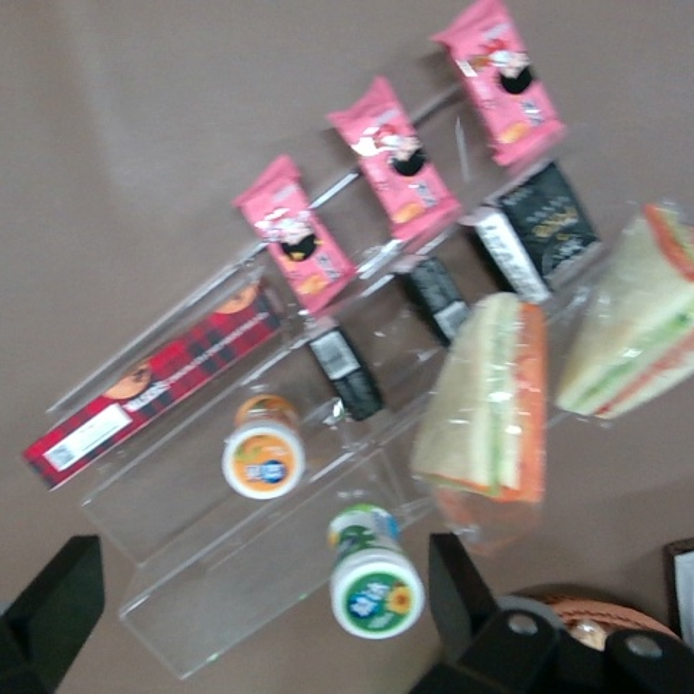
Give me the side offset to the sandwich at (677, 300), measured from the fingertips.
Right 21.0 cm.
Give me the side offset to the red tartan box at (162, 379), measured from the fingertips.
Left 10.4 cm.
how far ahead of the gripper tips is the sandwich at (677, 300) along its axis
Approximately 15.4 cm.
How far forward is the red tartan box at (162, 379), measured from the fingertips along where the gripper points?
Approximately 28.3 cm.
